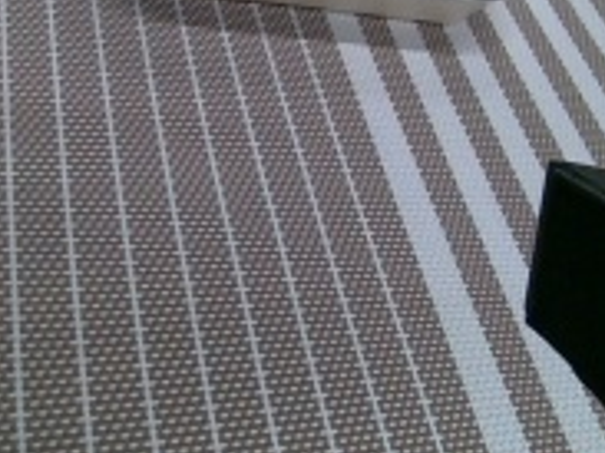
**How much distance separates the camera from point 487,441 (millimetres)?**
Approximately 175 millimetres.

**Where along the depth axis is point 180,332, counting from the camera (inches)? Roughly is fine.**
Somewhere near 6 inches.

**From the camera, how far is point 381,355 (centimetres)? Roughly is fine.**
About 17 centimetres.

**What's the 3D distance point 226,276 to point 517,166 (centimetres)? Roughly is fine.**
Estimated: 10 centimetres.

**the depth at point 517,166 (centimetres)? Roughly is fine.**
It's about 23 centimetres away.

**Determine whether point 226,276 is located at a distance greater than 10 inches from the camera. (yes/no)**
No

